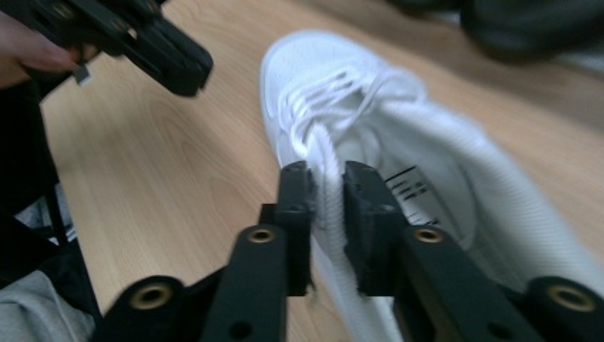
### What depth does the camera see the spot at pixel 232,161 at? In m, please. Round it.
0.26 m.

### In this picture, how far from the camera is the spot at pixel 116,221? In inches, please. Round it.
11 in.

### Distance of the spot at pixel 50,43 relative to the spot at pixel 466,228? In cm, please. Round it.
23 cm.

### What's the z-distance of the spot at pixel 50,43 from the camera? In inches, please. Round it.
6 in.

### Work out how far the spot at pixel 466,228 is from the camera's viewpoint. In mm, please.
136 mm.

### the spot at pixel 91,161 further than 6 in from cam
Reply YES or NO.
YES.

